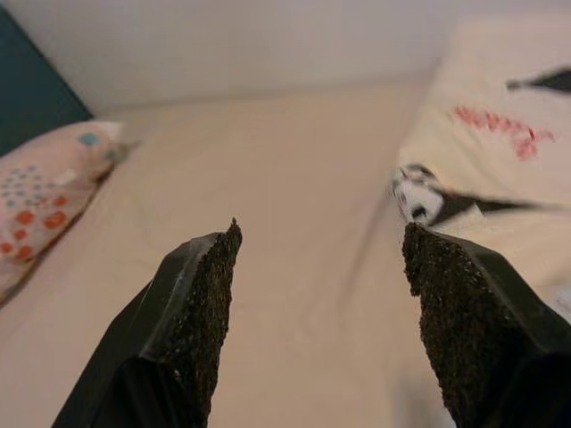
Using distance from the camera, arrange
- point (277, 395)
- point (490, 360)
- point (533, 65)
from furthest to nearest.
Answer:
point (533, 65) → point (277, 395) → point (490, 360)

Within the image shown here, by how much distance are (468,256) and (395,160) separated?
526 mm

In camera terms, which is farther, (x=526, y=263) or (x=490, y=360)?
(x=526, y=263)

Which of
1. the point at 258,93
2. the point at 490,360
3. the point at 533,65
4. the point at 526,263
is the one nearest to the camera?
the point at 490,360

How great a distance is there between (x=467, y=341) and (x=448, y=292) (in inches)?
0.46

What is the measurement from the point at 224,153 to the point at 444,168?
19.07 inches

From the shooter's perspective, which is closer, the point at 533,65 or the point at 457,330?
the point at 457,330

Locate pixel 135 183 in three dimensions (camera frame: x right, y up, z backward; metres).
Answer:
(-0.352, 0.068, -0.854)

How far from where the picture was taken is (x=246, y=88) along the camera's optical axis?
951mm

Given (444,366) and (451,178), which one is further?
(451,178)

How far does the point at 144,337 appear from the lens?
0.06 meters

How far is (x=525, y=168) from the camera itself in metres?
0.43

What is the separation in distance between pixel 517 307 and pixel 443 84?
0.63m

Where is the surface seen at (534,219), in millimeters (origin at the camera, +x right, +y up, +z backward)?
(217, -6, -311)

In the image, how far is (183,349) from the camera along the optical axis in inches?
2.51

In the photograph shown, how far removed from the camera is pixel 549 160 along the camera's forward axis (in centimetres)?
42.4

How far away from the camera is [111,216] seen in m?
0.80

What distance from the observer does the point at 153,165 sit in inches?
34.50

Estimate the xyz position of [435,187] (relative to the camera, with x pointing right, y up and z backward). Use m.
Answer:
(0.164, 0.027, -0.391)

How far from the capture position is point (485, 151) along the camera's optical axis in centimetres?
46.9

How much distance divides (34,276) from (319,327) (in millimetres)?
646

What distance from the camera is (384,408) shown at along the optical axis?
1.137ft

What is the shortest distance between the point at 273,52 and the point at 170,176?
1.242ft
